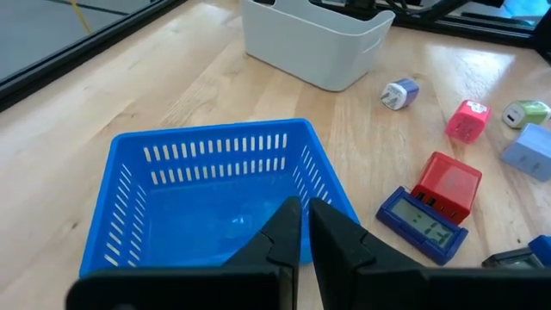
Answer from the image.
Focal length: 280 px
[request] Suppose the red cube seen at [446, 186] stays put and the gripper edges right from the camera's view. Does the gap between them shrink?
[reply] yes
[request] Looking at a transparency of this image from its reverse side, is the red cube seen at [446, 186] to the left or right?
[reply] left
